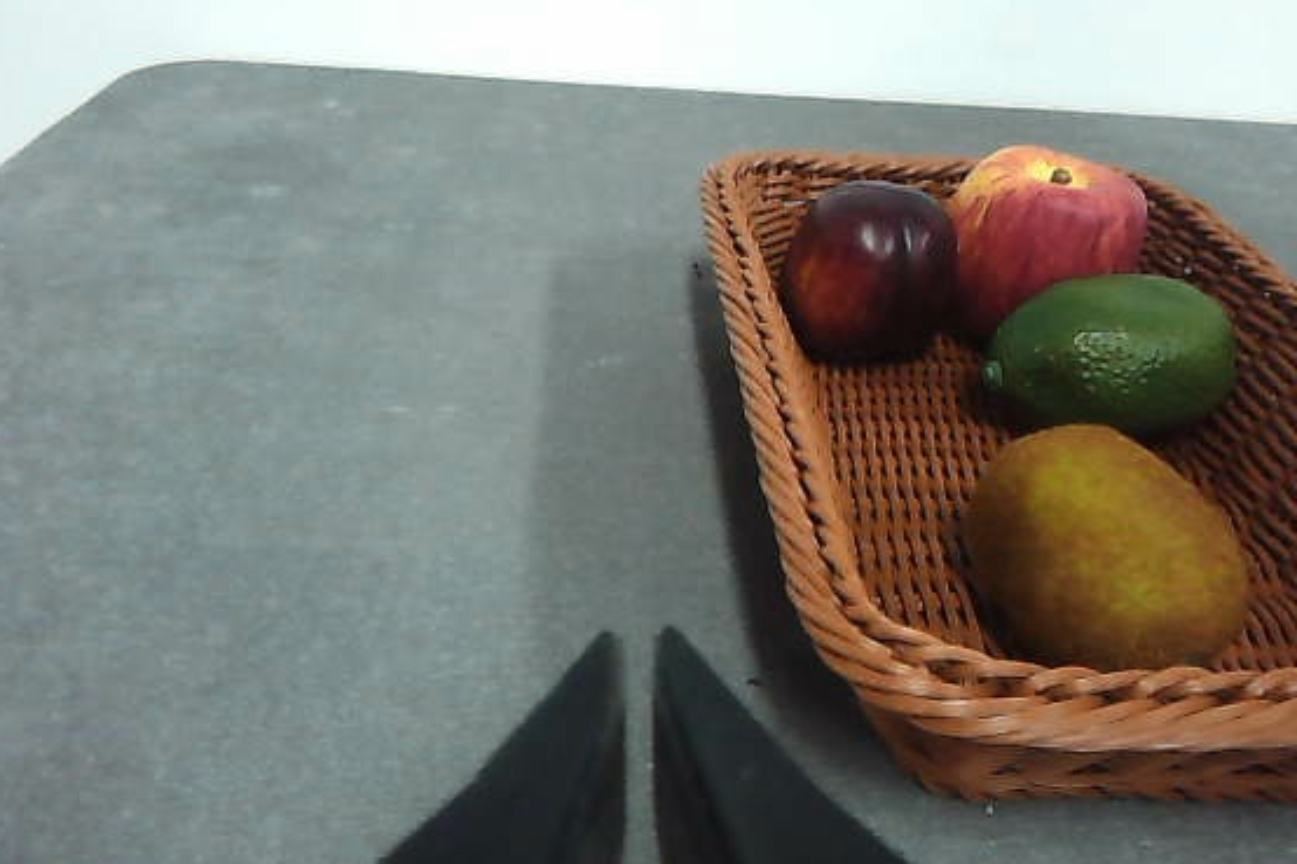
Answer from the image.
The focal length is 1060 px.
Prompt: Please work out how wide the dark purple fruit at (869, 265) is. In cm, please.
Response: 6.1 cm.

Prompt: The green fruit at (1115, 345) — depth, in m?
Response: 0.328 m.

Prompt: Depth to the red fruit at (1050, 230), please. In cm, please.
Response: 36.7 cm.

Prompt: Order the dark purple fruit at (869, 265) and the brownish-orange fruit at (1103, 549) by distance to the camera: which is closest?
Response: The brownish-orange fruit.

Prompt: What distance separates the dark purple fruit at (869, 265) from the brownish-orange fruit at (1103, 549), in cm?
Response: 14.6 cm.

